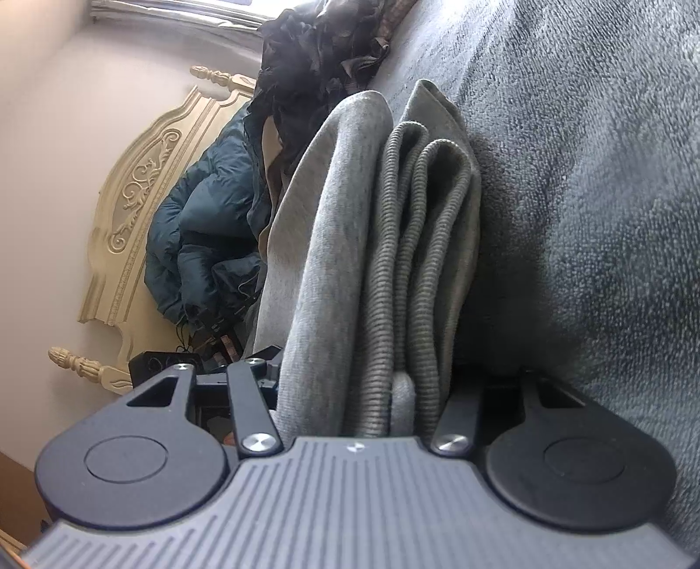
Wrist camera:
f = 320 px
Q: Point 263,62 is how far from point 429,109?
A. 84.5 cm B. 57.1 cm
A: B.
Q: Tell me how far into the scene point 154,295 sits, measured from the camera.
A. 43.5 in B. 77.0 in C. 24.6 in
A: A.
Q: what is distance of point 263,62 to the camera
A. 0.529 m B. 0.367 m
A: A.
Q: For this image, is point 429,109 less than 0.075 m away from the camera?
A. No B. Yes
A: A.
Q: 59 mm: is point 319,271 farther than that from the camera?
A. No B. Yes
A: B.
